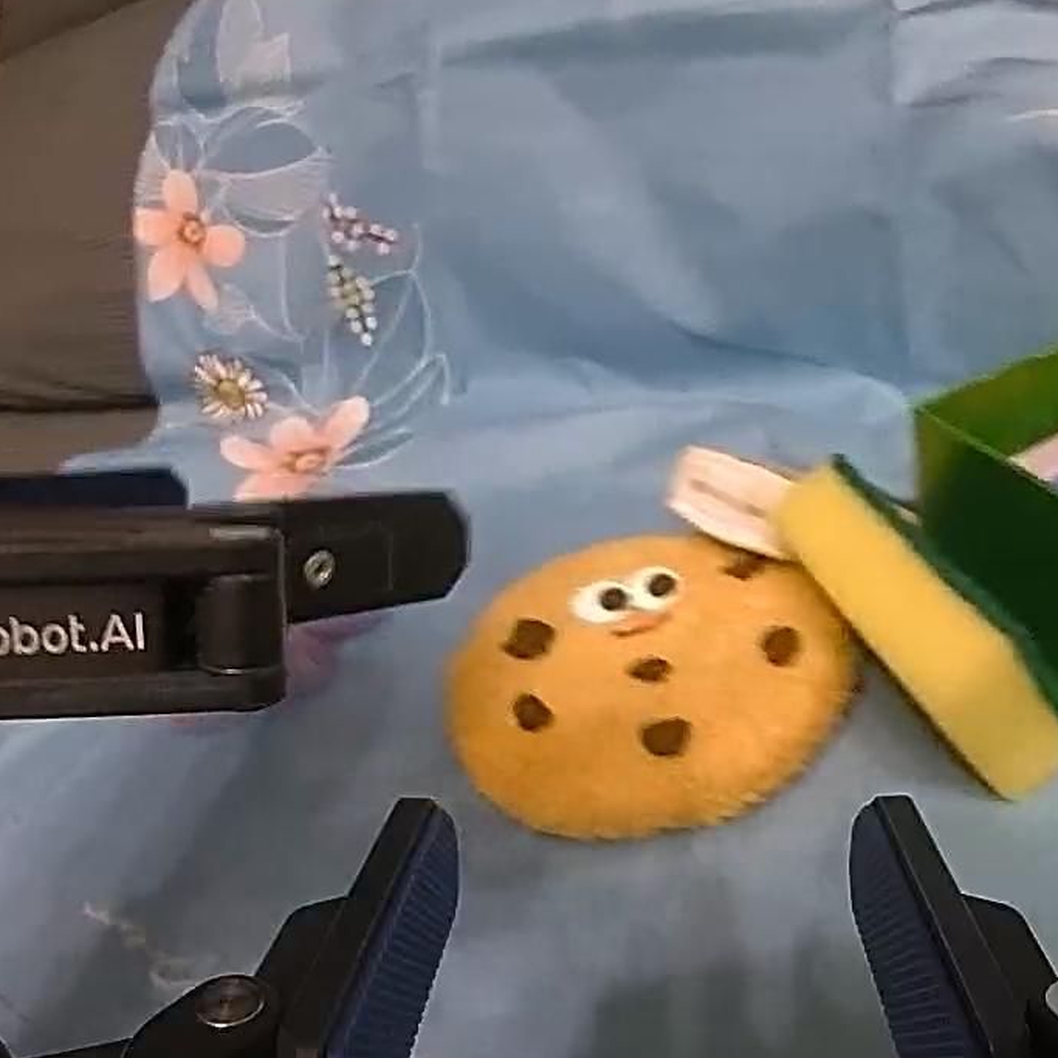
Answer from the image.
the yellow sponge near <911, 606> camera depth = 22.1 centimetres.
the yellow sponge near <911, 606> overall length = 10.6 centimetres.
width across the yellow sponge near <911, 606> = 2.8 centimetres.
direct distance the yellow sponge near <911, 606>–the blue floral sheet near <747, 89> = 27.6 centimetres.
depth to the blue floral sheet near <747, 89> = 38.5 centimetres.
